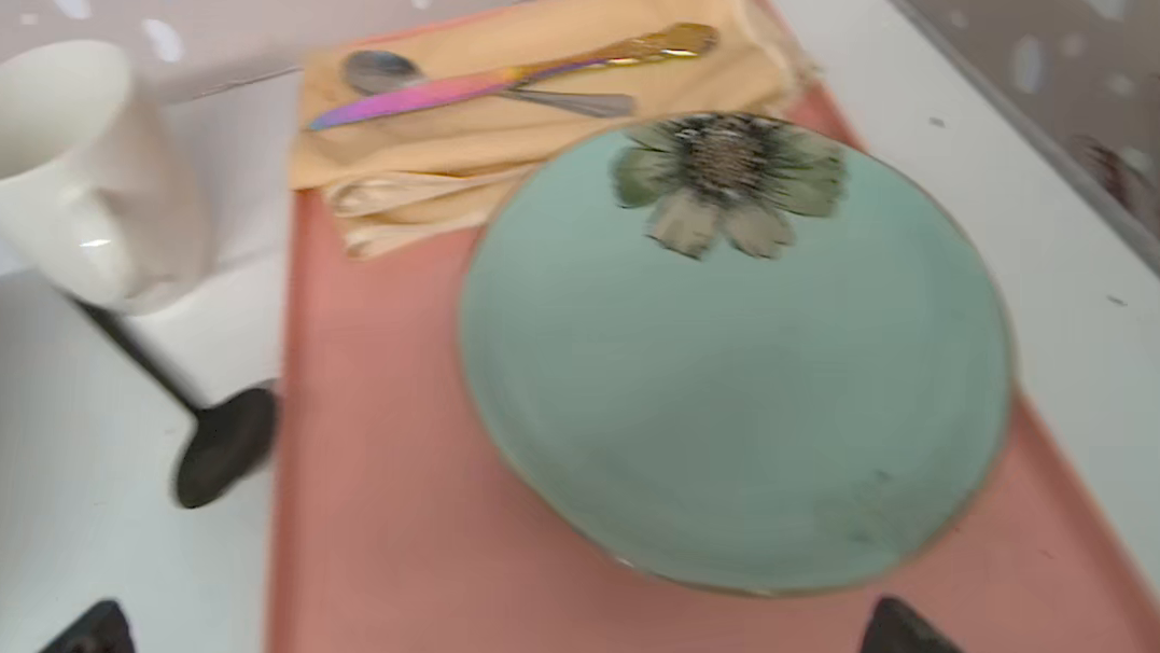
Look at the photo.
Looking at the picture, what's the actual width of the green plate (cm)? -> ~19.3 cm.
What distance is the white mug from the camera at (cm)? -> ~26.2 cm.
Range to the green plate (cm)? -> ~26.5 cm.
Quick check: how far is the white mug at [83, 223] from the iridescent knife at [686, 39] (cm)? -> ~30.5 cm.
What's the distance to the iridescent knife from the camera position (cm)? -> ~40.1 cm.
